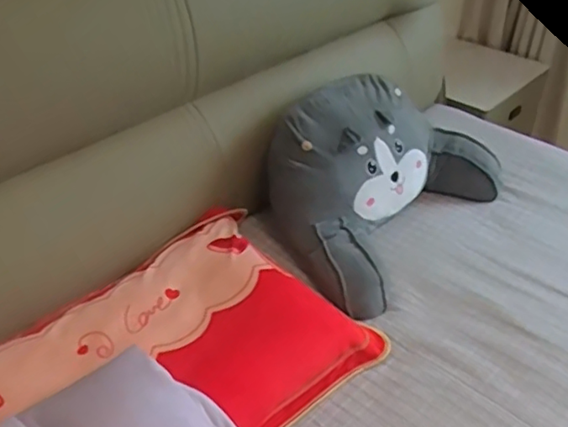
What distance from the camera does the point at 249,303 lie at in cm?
110.3

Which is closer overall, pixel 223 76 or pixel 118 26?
pixel 118 26

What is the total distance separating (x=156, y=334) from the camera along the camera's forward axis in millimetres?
1041

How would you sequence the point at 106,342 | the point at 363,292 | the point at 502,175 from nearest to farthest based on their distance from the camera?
the point at 106,342 < the point at 363,292 < the point at 502,175

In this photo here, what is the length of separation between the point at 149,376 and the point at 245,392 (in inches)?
7.39

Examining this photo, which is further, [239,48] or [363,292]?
[239,48]

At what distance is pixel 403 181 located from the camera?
140.0cm

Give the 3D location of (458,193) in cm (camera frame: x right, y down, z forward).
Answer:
(43.2, -4.9, 149.8)

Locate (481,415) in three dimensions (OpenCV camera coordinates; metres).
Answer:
(0.330, 0.339, 1.014)

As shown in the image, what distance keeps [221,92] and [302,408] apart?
25.35 inches

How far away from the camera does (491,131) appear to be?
165.5cm

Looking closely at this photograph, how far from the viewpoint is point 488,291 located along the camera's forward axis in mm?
1258

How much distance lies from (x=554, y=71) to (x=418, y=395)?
1.695 meters

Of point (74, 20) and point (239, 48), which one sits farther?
point (239, 48)

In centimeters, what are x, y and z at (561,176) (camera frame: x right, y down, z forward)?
(71.0, -9.6, 154.6)

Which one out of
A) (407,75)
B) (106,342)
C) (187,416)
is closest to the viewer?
(187,416)

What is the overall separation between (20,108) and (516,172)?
116.0 centimetres

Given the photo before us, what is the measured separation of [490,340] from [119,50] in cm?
88.2

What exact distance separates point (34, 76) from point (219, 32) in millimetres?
384

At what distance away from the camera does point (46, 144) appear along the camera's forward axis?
3.906 feet

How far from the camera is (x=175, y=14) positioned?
1144 millimetres

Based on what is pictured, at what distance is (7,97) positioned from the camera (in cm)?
107.3

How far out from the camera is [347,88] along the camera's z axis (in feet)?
4.471
